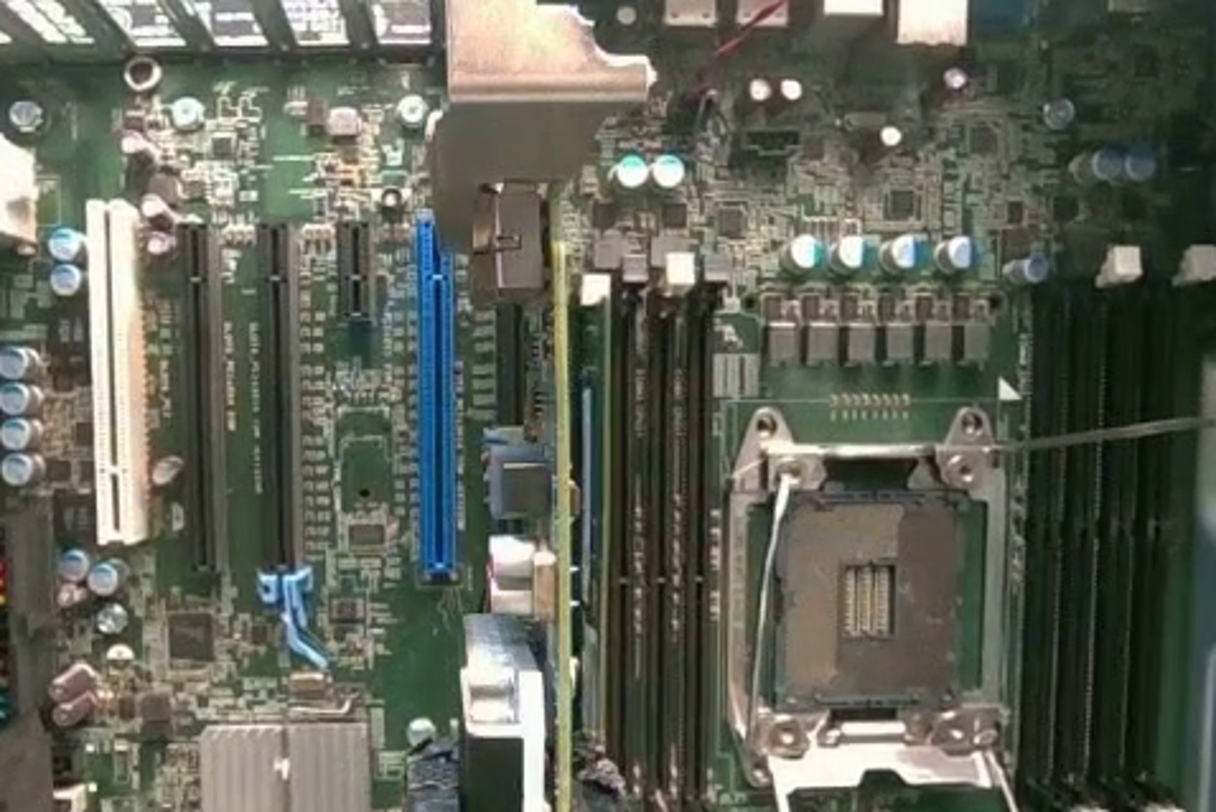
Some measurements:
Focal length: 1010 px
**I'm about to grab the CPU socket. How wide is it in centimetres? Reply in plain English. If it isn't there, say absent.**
7.9 centimetres or so.

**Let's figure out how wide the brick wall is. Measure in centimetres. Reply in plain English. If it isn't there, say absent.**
absent

